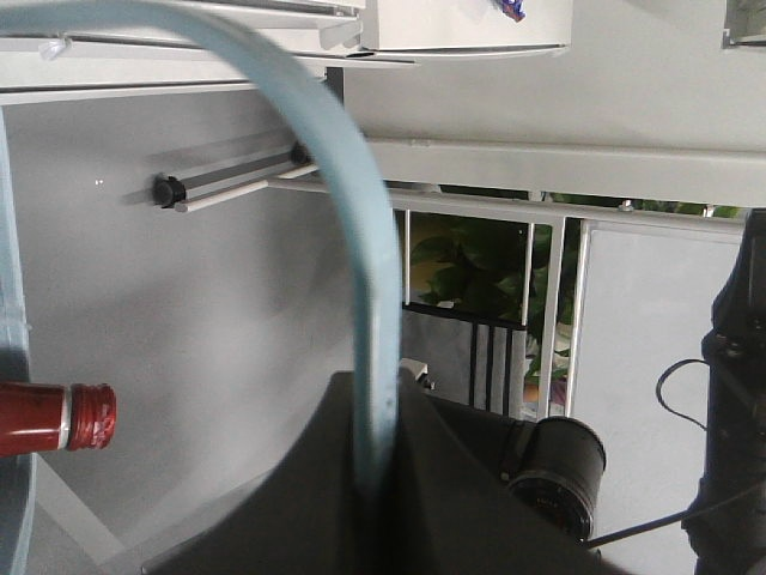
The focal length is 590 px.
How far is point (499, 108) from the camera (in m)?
1.464
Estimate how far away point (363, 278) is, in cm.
8.5
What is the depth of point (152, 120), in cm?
116.8
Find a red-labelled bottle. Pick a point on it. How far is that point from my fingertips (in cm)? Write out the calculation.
Where the fingertips would meet: pixel (372, 411), depth ≈ 12.0 cm
Red-labelled bottle: pixel (43, 418), depth ≈ 25.0 cm
Forward = object depth - fingertip depth = 25.0 - 12.0 = 13.0 cm
Right of the fingertips ≈ -13.8 cm
Down from the fingertips ≈ 3.5 cm
Straight-line distance = sqrt(forward^2 + right^2 + down^2) = sqrt(13.0^2 + (-13.8)^2 + 3.5^2) = 19.3 cm
